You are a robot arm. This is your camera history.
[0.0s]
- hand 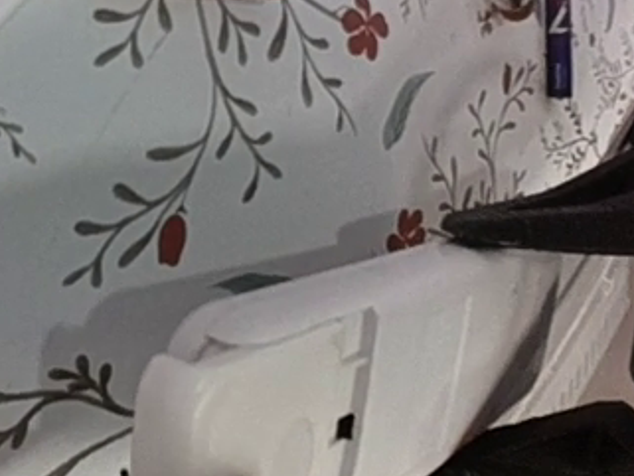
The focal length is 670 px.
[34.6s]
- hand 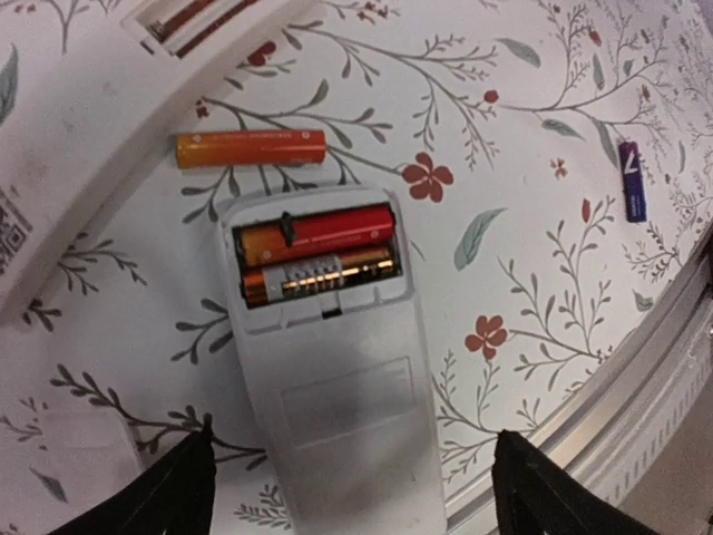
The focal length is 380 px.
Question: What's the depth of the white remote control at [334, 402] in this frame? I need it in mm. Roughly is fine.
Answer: roughly 101 millimeters

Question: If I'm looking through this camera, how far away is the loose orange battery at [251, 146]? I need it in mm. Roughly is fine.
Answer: roughly 100 millimeters

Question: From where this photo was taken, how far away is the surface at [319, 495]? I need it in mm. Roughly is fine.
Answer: roughly 100 millimeters

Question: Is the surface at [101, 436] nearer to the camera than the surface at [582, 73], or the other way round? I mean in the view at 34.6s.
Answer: the surface at [101, 436]

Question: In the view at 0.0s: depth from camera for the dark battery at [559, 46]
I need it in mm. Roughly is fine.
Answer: roughly 257 millimeters

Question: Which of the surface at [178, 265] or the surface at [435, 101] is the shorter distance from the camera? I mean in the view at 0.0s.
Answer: the surface at [178, 265]

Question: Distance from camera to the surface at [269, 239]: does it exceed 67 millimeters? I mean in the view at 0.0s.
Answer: yes

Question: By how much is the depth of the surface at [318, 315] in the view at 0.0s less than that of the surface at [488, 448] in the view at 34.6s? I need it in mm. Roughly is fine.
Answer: 39 millimeters

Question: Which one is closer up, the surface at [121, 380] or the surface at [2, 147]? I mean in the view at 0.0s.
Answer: the surface at [2, 147]

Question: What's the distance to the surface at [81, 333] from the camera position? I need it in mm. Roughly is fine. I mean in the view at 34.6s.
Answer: roughly 93 millimeters

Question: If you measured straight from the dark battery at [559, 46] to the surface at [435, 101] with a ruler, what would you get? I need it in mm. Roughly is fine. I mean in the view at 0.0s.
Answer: roughly 93 millimeters

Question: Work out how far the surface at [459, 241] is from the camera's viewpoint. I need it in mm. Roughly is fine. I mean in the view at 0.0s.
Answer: roughly 148 millimeters

